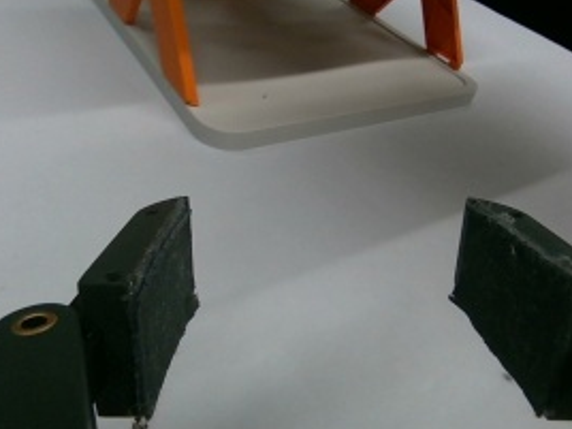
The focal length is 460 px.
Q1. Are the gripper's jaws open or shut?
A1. Open

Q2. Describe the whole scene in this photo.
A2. Two dark gripper jaws with rough inner pads reach in from the lower left and lower right over a plain white surface. Beyond them is a pale, flat, tray-like piece with rounded corners, with orange leg-like parts at its sides. A soft shadow falls across the surface, and the top right corner is black.

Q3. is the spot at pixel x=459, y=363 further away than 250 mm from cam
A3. Nope.

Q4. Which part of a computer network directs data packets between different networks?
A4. A router

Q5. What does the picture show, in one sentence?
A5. It shows an open gripper over a white surface, facing a pale tray-like object with orange leg-like parts.

